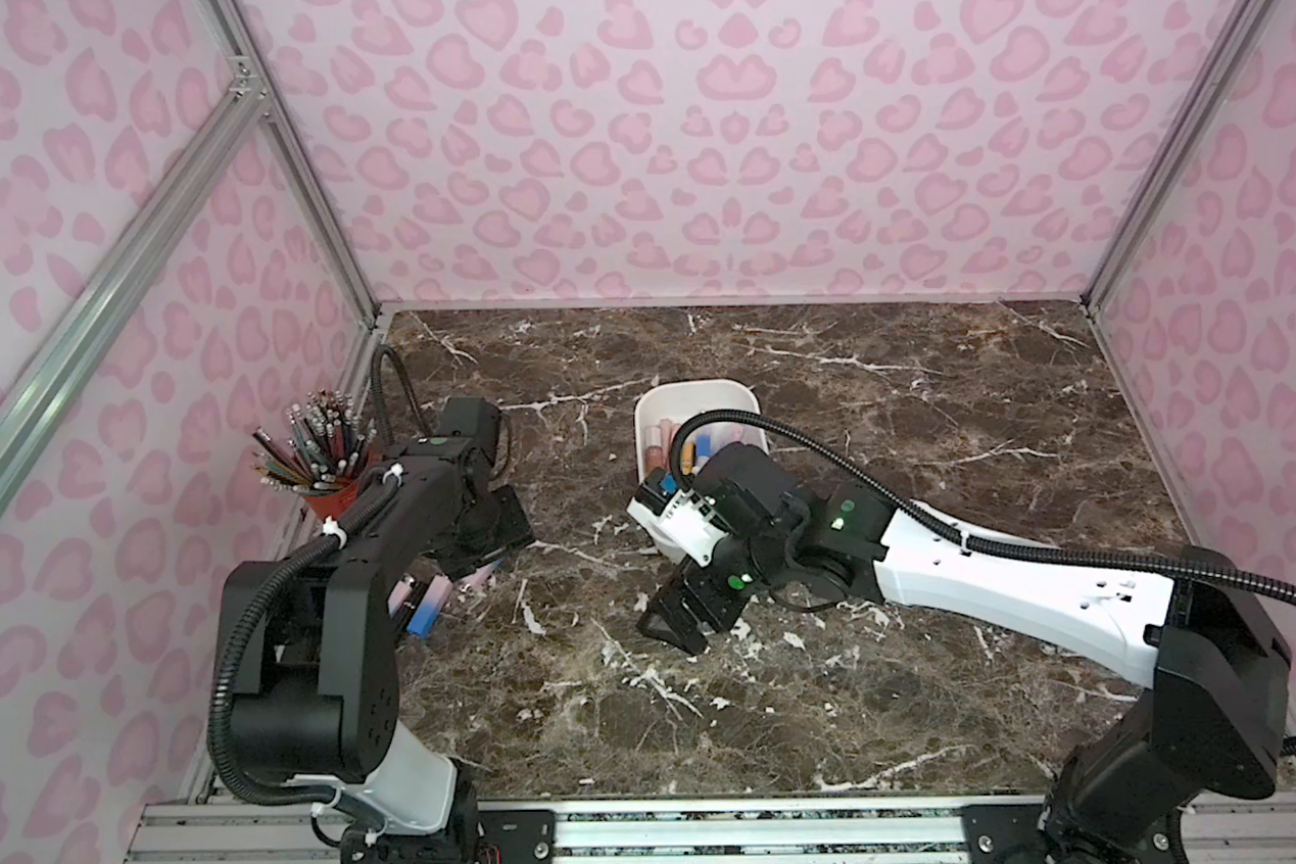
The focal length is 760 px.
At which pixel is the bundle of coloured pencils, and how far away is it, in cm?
(323, 430), 86.9 cm
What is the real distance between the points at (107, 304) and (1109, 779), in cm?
92.9
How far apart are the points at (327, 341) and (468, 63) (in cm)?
48.9
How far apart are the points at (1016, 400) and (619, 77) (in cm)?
72.1
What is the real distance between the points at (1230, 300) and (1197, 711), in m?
0.75
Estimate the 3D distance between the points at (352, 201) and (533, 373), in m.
0.36
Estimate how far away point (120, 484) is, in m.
0.76
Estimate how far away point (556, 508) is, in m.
1.01
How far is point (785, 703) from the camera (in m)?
0.84
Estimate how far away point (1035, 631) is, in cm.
50.4
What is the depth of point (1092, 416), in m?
1.09
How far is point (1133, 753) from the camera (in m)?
0.53
